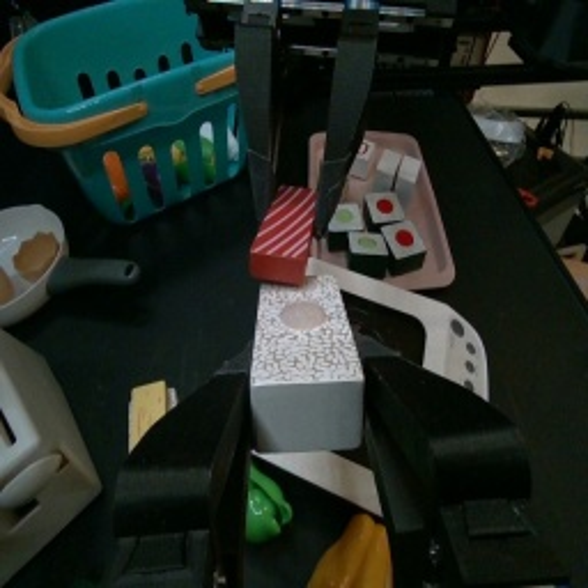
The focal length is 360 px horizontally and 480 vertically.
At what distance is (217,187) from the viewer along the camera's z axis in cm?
46.8

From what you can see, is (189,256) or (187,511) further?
(189,256)

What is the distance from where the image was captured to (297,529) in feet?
0.872

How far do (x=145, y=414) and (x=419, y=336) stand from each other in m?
0.235

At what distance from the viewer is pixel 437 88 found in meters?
0.627

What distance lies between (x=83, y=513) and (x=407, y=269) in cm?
34.1

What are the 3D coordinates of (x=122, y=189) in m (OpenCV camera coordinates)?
(-0.190, -0.089, 0.394)

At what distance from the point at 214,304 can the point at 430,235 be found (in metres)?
0.257

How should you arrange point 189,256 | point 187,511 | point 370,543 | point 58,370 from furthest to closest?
point 189,256 → point 58,370 → point 370,543 → point 187,511

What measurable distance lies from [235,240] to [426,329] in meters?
0.223

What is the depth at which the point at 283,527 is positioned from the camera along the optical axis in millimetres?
251

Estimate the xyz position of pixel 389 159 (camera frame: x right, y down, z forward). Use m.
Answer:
(0.122, -0.134, 0.467)

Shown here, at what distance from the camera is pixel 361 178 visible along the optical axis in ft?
1.624

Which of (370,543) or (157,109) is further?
(157,109)

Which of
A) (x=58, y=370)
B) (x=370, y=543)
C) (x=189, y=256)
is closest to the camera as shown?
(x=370, y=543)

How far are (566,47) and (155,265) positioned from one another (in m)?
0.731

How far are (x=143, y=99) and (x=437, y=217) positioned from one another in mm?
335

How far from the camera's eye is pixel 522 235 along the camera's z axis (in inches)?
16.74

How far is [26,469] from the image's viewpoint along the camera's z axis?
192 millimetres

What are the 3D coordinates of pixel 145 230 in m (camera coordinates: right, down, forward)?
(-0.177, -0.059, 0.426)

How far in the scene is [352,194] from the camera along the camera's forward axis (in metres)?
0.480

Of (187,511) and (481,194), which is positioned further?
(481,194)

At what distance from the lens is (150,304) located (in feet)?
1.218
